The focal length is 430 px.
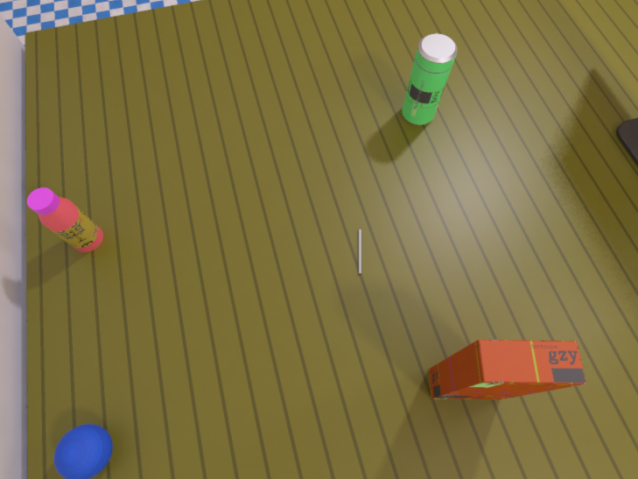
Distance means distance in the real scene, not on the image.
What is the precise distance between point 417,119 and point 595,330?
389 millimetres

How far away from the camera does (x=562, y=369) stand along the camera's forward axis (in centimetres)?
35.4

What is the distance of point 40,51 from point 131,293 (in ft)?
1.657

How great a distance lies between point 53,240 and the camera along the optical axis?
60.9 cm

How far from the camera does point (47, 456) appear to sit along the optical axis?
1.623 ft

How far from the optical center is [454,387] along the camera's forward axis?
0.427 meters

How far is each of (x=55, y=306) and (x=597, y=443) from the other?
0.697m

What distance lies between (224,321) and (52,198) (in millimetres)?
252

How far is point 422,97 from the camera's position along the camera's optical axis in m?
0.632

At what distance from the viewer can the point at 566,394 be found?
520 millimetres

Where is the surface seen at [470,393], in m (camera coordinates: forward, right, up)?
(0.448, 0.160, -0.162)

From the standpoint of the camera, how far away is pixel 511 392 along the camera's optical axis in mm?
431

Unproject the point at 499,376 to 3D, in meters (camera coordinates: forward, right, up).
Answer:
(0.351, 0.149, -0.114)

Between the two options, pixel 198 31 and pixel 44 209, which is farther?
pixel 198 31

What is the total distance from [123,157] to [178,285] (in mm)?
238

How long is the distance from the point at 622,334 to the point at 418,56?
45.3 centimetres

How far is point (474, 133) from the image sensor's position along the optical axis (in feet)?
2.242

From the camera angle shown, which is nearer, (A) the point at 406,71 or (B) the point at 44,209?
(B) the point at 44,209

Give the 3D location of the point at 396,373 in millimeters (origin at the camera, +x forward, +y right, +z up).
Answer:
(531, 97, -167)

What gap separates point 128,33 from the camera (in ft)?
2.551
